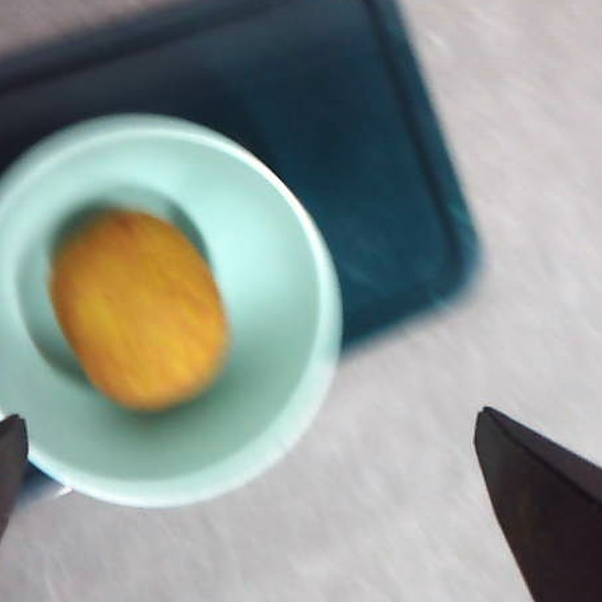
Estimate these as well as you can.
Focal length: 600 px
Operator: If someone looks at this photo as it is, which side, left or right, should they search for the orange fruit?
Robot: left
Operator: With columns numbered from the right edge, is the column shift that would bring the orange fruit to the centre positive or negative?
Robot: negative
